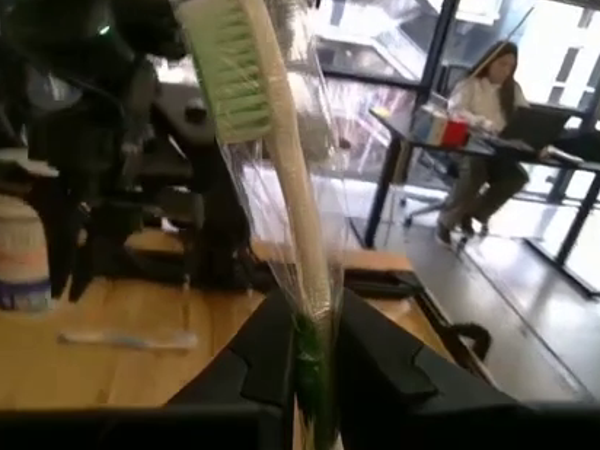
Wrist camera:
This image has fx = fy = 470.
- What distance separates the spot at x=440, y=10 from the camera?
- 364 centimeters
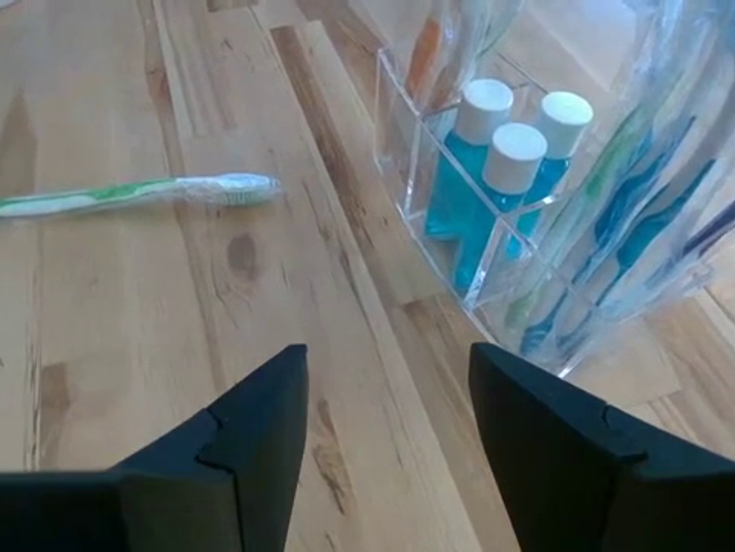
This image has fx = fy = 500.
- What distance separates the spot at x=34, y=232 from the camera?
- 28 centimeters
